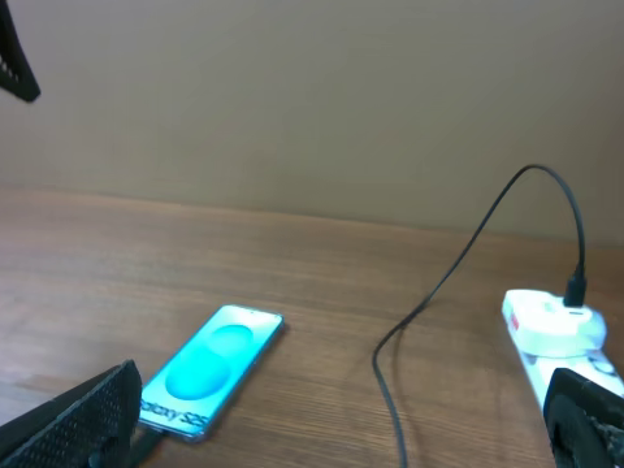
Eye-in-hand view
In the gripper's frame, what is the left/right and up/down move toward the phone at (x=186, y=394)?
Left: 0.120 m, down: 0.174 m

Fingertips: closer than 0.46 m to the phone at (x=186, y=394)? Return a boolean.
True

